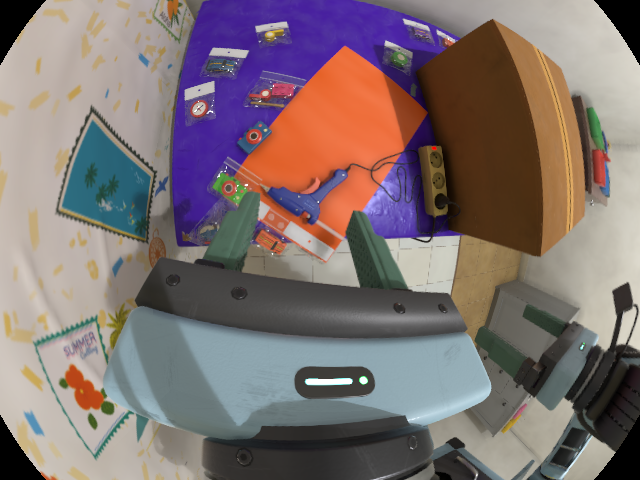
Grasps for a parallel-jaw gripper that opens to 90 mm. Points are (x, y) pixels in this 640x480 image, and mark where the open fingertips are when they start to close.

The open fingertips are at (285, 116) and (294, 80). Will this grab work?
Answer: Yes

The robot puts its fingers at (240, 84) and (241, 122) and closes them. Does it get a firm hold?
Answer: No

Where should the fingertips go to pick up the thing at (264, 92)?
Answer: [[275, 81], [276, 114]]

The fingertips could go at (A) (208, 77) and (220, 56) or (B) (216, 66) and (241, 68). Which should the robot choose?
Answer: A

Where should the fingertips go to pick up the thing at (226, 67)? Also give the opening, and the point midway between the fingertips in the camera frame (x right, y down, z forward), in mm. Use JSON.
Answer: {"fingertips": [[220, 77], [225, 57]], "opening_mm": 51, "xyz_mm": [-196, -348, 315]}

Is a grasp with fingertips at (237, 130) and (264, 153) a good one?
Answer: Yes

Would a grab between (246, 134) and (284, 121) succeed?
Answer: No

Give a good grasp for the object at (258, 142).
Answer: [[239, 154], [270, 122]]

